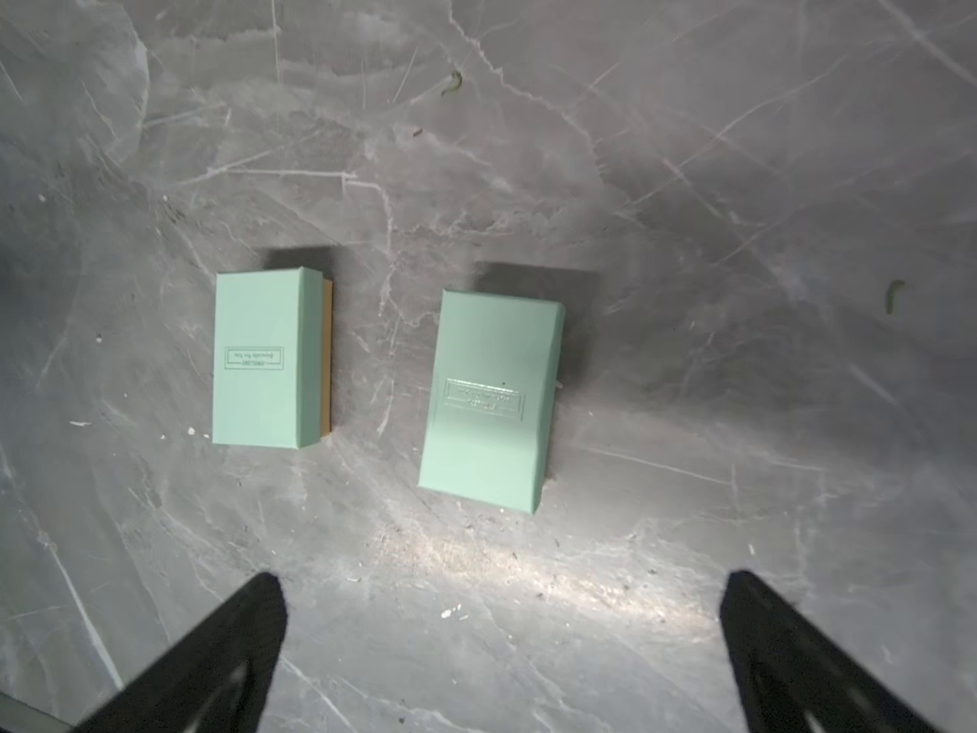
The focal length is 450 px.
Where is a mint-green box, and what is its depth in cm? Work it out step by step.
Position in the image: (491, 407)
Opposite edges: (431, 393), (553, 408)
Size in pixels = √((553 − 431)² + (408 − 393)²) = 123 px
Physical size ≈ 5.1 cm
Depth = focal length × physical size / size in pixels = 450 × 5.1 / 123 = 18.7 cm
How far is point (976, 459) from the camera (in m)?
0.159
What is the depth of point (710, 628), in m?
0.181
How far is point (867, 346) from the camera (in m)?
0.170
